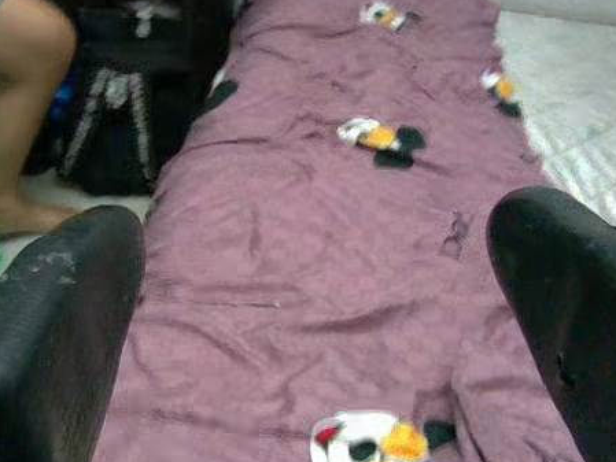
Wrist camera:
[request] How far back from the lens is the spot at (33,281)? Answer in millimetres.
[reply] Estimated at 66 millimetres.
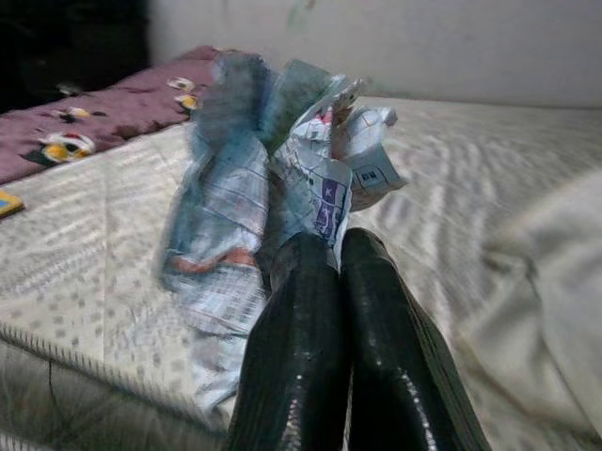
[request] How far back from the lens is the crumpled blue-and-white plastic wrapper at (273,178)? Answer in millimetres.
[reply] Estimated at 124 millimetres.
